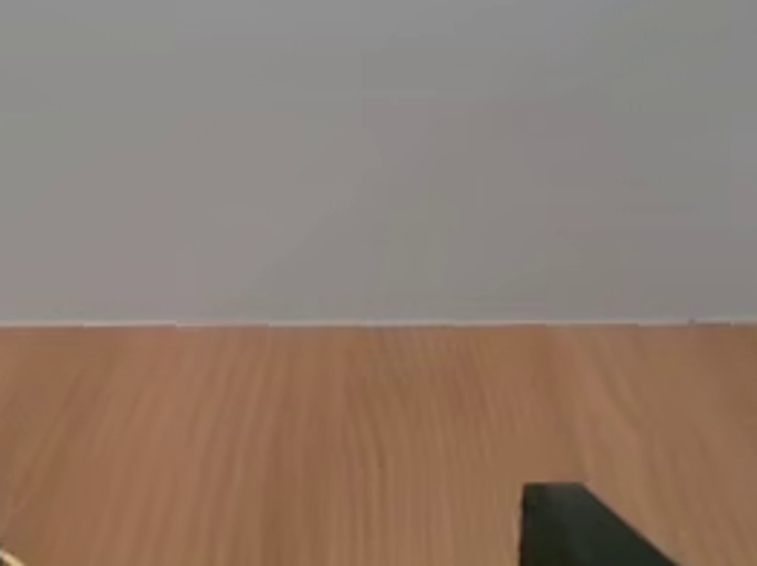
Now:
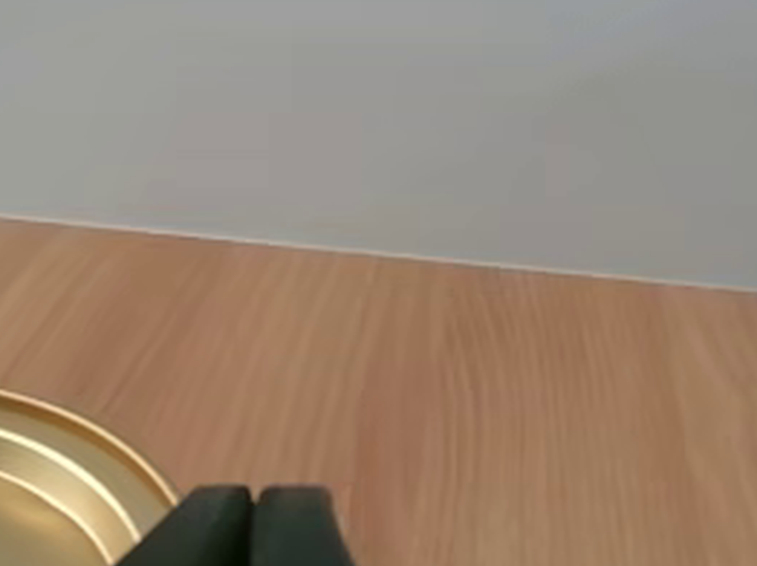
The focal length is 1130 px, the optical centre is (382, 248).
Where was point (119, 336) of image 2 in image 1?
[15, 439]
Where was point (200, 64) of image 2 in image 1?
[75, 155]
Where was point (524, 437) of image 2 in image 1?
[429, 498]
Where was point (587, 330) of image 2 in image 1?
[486, 381]
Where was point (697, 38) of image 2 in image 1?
[561, 85]
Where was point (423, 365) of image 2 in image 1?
[324, 435]
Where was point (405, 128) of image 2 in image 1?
[287, 198]
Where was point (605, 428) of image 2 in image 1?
[509, 480]
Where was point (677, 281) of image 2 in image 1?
[571, 321]
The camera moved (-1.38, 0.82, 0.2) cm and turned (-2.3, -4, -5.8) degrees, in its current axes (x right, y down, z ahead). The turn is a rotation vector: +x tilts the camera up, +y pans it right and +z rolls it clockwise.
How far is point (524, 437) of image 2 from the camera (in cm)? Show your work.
In image 1: (429, 498)
Lens distortion: small
Without the rotation = (429, 498) rotated by (2.3, 4, 5.8) degrees = (484, 459)
Shift in x = 484 - 524 = -40 px
Pixels from centre = 484 - 382 = 102 px
Depth = (focal length × move right - pixels from centre × move ahead) / shift = (1130 × (-1.38) - 102 × 0.2) / (-40) = (-1559.4 - 20.4) / (-40) = -1579.8 / (-40) = 39.5 cm
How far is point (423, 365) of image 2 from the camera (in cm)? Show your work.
In image 1: (324, 435)
Lens distortion: small
Without the rotation = (324, 435) rotated by (2.3, 4, 5.8) degrees = (387, 386)
Shift in x = 387 - 423 = -36 px
Pixels from centre = 387 - 382 = 5 px
Depth = (focal length × move right - pixels from centre × move ahead) / shift = (1130 × (-1.38) - 5 × 0.2) / (-36) = (-1559.4 - 1) / (-36) = -1560.4 / (-36) = 43.3 cm
